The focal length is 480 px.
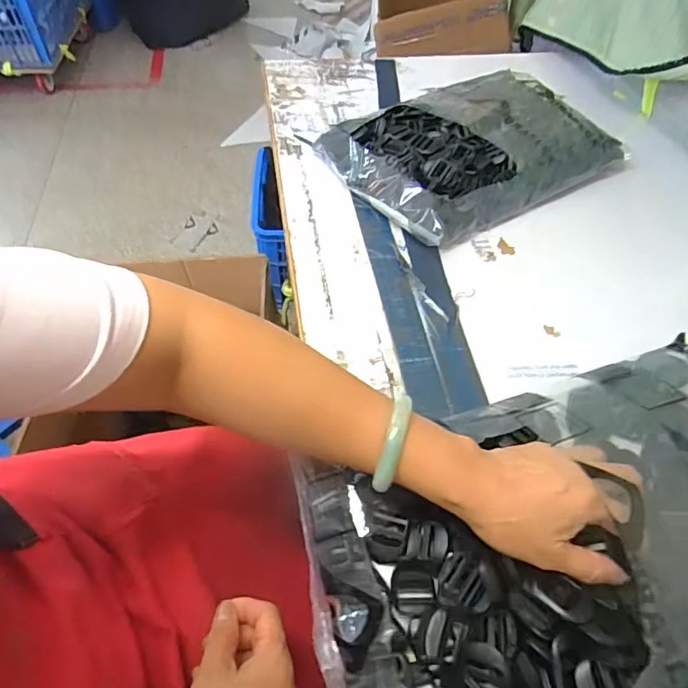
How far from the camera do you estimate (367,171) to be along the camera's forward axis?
0.606m

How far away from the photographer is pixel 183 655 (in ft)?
1.186

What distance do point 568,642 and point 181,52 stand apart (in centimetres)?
277.2

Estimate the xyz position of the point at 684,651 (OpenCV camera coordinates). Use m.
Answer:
(0.207, 0.186, 0.298)

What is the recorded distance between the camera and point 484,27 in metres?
1.136

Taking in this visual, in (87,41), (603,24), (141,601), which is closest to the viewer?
(141,601)

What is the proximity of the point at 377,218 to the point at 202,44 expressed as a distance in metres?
2.336

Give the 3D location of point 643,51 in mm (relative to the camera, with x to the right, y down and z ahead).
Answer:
(459, -448, 716)

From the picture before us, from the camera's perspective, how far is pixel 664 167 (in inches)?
31.52

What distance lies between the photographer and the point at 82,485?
402mm

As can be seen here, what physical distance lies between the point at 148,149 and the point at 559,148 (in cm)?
178.3

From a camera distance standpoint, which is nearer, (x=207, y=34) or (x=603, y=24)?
(x=603, y=24)

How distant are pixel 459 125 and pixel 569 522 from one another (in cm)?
52.9

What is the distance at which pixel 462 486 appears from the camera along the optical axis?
1.077 ft

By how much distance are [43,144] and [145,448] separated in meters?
2.048

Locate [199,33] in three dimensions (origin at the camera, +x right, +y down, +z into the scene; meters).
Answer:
(-0.729, -1.577, 2.412)

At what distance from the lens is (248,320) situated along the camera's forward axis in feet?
1.061

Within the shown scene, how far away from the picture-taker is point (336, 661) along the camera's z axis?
328 millimetres

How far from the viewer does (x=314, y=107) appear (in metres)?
0.777

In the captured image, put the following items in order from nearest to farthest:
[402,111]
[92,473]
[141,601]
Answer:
[141,601] < [92,473] < [402,111]

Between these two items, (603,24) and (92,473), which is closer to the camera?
(92,473)

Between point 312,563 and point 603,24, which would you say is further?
point 603,24

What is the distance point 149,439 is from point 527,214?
0.527m
